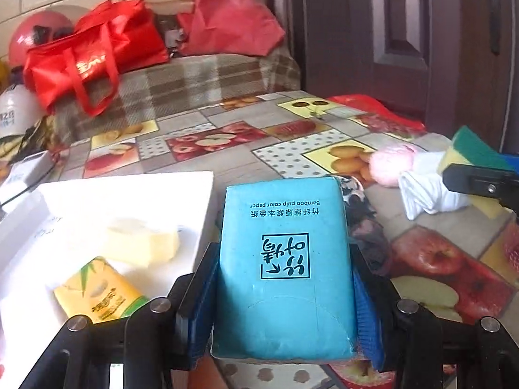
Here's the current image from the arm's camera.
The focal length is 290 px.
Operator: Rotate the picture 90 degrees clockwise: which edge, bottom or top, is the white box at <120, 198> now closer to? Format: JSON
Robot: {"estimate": "top"}
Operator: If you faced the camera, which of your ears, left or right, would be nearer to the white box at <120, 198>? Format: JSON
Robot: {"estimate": "right"}
